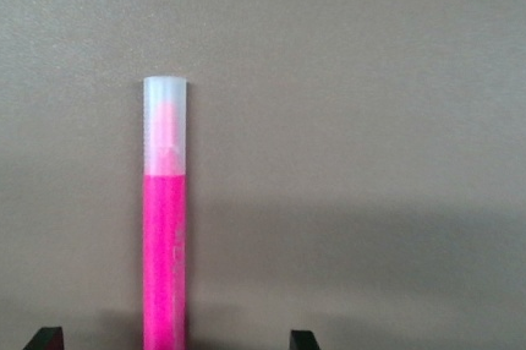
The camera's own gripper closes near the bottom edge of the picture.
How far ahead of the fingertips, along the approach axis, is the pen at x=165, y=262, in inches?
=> 0.4 in
